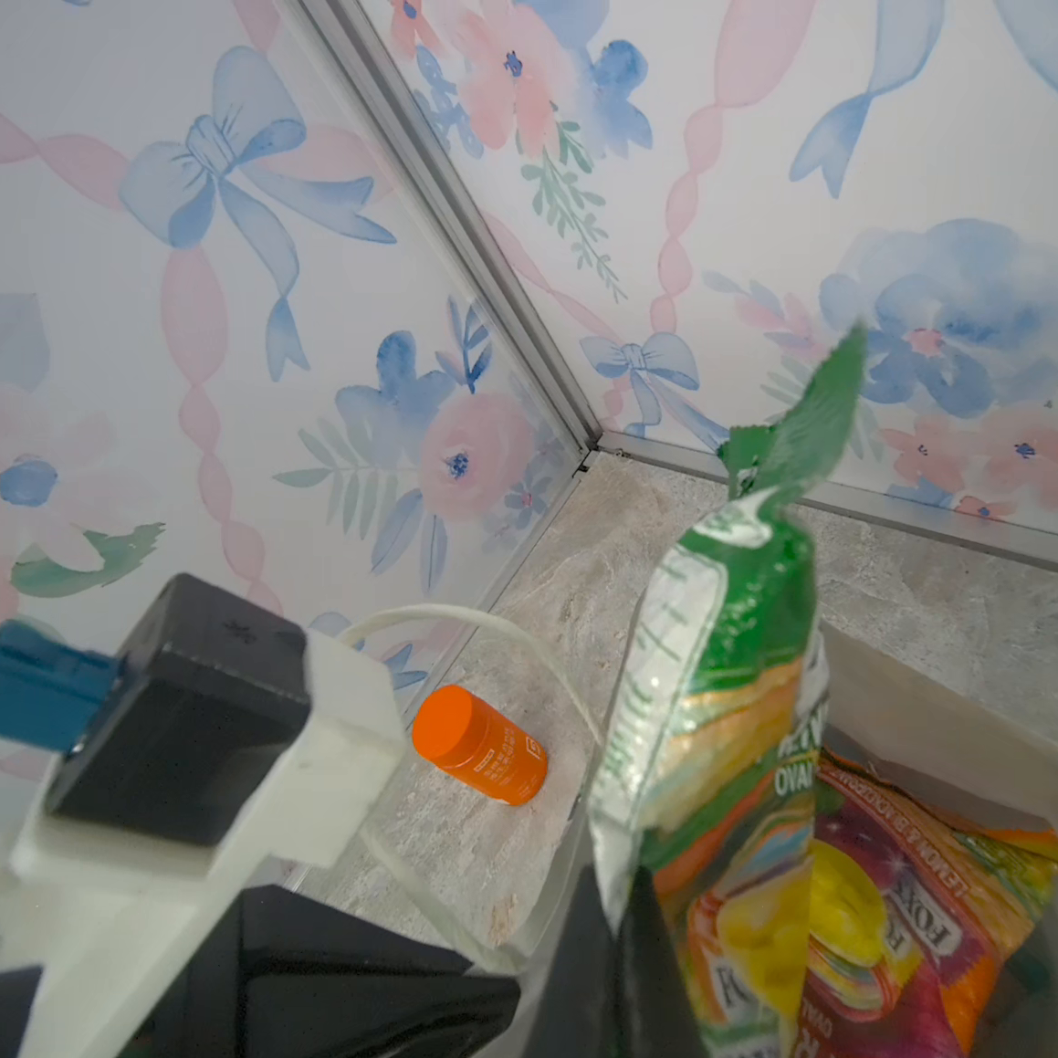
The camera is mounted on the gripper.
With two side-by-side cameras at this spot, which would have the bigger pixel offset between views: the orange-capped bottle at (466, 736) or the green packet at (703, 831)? The green packet
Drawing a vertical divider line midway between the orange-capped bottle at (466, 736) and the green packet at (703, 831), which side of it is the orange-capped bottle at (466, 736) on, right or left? Left
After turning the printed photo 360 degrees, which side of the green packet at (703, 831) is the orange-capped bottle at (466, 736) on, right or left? Left
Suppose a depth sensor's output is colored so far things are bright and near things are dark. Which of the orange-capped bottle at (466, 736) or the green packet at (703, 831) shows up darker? The green packet
